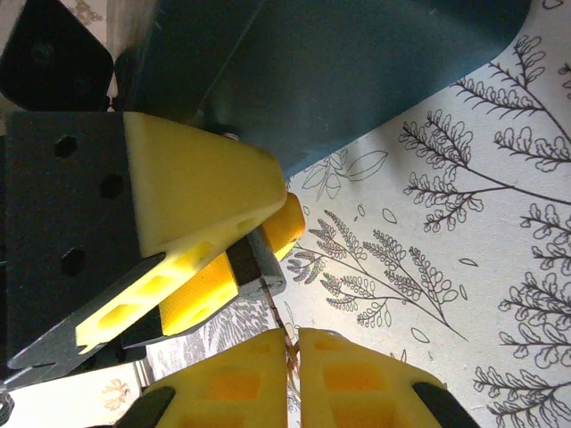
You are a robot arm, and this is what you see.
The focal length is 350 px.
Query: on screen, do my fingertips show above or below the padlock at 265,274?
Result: Below.
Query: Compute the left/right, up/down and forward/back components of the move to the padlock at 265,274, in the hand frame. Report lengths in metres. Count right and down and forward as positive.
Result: (-0.007, -0.018, 0.008)
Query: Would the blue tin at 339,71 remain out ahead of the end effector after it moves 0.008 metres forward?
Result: Yes.
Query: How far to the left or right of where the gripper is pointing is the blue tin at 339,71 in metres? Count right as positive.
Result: 0.011
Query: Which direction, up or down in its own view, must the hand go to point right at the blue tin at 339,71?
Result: up
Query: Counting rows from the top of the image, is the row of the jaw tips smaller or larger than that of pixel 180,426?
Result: Smaller.
